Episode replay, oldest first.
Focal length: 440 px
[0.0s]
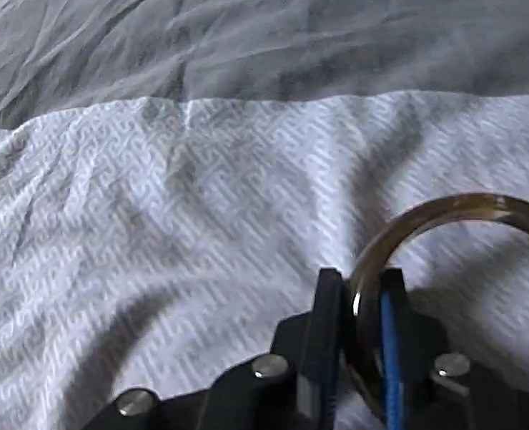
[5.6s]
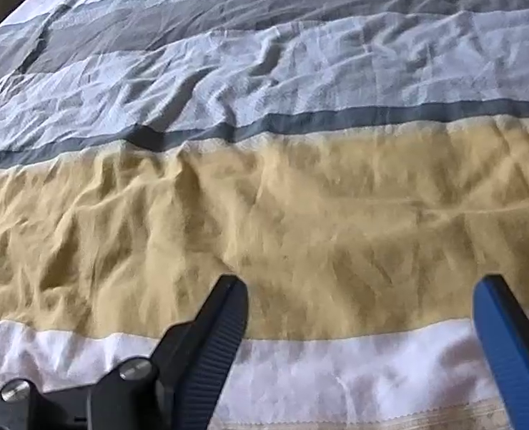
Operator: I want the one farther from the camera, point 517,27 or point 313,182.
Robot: point 517,27
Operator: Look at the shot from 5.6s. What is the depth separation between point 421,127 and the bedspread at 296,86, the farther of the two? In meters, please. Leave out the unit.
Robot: 0.069
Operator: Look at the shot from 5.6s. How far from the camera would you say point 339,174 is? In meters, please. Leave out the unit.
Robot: 0.304
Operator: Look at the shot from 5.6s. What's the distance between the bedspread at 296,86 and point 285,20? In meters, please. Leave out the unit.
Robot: 0.151
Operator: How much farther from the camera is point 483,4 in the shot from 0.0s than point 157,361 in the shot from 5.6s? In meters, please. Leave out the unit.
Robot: 0.108
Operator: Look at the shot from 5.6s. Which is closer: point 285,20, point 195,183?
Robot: point 195,183
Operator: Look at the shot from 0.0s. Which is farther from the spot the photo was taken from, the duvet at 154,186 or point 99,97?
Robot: point 99,97
